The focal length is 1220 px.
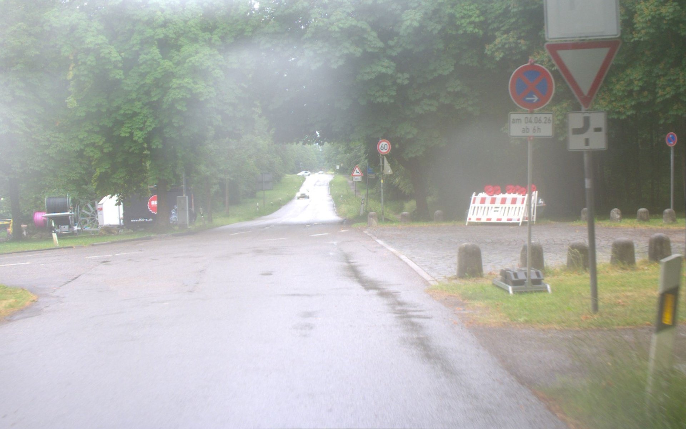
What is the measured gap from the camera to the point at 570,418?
8074mm

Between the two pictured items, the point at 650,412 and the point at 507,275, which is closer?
the point at 650,412

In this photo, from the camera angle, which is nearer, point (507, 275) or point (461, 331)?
point (461, 331)

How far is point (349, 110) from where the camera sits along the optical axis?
171 feet

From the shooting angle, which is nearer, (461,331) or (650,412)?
(650,412)

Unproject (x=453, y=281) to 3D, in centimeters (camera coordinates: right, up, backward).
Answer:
(161, -102, -1745)

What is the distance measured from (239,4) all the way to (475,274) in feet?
130

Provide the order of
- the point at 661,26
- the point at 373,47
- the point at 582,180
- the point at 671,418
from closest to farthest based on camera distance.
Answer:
the point at 671,418 → the point at 661,26 → the point at 373,47 → the point at 582,180

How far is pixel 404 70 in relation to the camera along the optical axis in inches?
1954

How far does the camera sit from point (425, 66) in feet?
167

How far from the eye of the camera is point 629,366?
25.1ft

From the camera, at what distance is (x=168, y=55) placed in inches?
1973

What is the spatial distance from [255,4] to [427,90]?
8279 mm

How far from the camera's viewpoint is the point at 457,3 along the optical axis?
163ft

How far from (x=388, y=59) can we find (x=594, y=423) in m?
42.7

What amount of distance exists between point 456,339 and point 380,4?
1572 inches

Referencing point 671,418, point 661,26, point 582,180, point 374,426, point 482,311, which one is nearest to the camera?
point 671,418

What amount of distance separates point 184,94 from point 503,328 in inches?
1494

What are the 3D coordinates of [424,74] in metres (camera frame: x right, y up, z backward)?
(3.57, 5.72, -51.88)

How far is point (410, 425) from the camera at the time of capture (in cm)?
778

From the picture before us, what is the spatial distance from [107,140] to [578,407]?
45.6 m

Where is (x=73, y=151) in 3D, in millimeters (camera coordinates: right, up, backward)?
(-11218, 2444, -51313)

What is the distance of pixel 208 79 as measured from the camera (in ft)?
164
